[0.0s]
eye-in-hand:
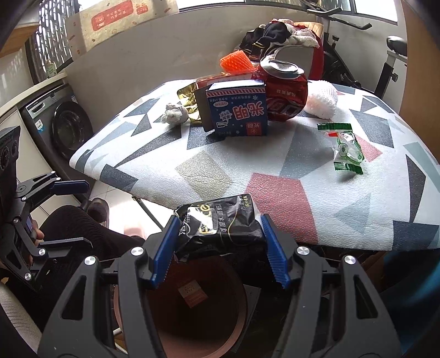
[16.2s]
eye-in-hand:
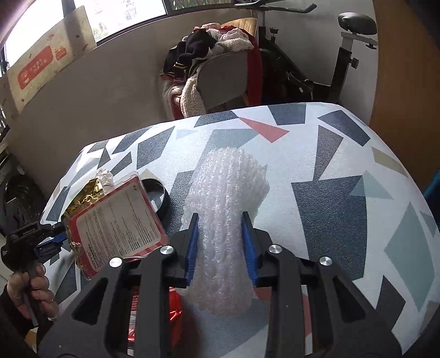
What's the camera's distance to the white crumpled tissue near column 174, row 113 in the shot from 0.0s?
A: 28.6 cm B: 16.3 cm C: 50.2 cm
A: 28.6 cm
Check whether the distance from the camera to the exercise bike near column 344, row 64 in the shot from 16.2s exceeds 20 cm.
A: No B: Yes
B: Yes
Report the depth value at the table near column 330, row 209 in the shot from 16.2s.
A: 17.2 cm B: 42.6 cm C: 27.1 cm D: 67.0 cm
A: 17.2 cm
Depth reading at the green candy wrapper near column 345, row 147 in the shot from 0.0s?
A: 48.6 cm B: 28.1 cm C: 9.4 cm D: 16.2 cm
D: 16.2 cm
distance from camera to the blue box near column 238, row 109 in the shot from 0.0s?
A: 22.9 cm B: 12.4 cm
A: 22.9 cm
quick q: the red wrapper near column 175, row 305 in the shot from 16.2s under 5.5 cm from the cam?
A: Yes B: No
B: No
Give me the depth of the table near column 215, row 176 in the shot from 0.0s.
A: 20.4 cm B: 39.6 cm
A: 20.4 cm
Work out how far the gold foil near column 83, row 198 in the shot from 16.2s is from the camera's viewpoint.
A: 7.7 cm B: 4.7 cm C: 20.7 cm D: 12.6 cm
C: 20.7 cm
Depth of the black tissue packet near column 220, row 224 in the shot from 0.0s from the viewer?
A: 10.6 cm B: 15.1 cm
A: 10.6 cm
